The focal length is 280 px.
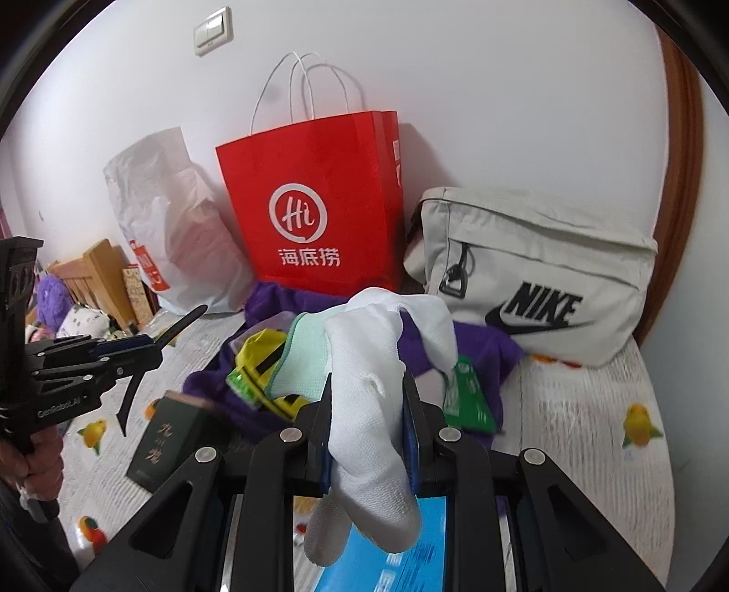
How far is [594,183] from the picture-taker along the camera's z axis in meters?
0.304

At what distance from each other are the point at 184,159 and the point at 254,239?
0.583 ft

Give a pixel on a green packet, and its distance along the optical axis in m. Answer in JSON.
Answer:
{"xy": [469, 401], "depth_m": 0.233}

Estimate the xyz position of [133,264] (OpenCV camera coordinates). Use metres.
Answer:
(-0.789, -0.149, 0.680)

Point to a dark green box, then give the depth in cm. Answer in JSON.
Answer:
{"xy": [169, 437], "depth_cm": 20.1}

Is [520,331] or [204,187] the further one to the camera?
[204,187]

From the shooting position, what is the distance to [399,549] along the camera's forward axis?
7.0 cm

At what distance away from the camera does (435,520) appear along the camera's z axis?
0.148m

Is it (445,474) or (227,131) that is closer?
(445,474)

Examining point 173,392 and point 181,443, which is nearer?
point 181,443

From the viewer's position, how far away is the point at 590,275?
24.8 centimetres

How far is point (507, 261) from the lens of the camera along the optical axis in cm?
27.9

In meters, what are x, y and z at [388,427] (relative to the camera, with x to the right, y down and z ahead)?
(0.006, 0.041, 0.090)

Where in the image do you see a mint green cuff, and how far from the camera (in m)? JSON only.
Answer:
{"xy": [303, 355], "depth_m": 0.175}

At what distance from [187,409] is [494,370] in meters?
0.322

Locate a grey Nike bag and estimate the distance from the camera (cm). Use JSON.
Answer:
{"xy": [538, 278], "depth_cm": 26.8}

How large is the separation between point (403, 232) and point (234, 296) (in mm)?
292

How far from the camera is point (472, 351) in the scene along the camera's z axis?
309 millimetres

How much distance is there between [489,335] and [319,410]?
0.868 ft

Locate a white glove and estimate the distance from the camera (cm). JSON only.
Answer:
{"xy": [365, 410], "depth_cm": 8.8}

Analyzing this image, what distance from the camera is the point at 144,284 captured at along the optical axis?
66.8 centimetres

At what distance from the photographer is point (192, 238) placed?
355 mm
